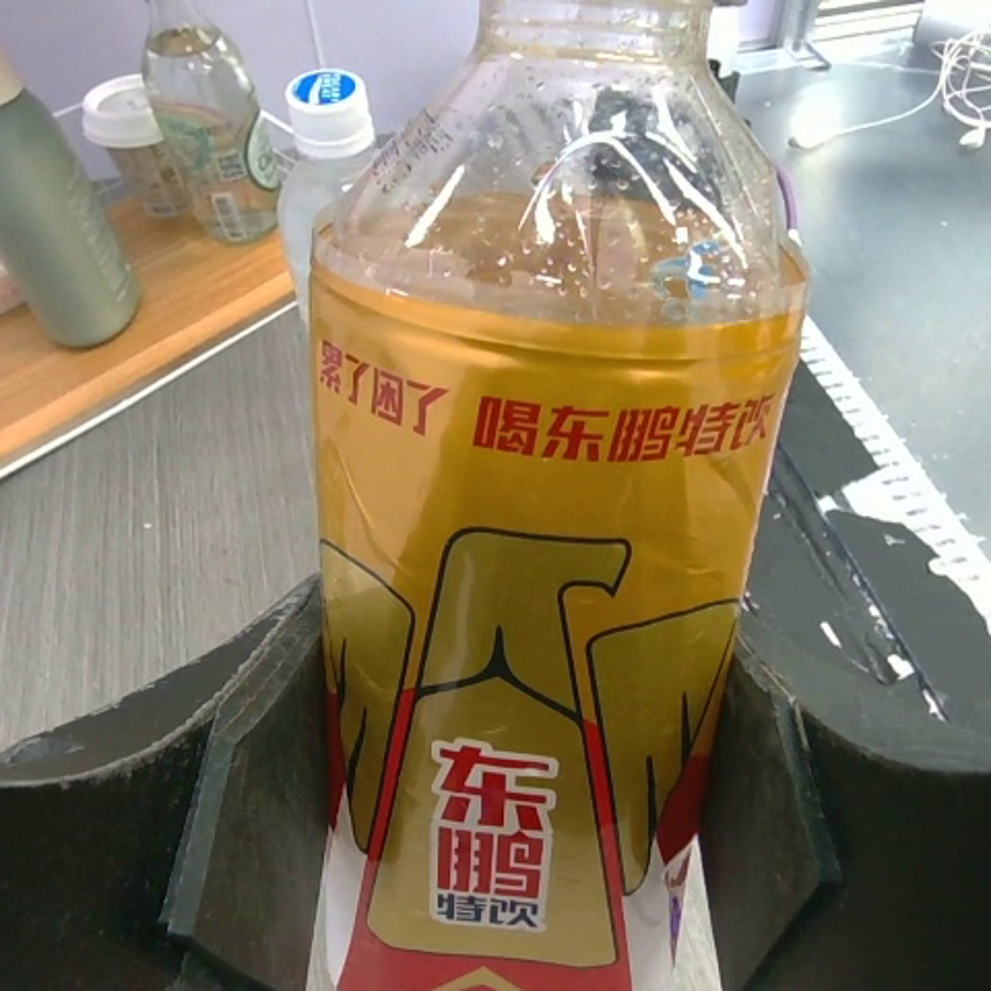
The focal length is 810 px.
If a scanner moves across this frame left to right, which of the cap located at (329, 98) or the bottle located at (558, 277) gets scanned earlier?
the cap
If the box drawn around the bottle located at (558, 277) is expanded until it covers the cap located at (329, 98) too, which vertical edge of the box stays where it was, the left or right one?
right
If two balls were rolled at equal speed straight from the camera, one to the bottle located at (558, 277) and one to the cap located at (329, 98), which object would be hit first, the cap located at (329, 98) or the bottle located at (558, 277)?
the bottle
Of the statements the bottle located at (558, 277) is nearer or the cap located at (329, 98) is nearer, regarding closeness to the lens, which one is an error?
the cap is nearer
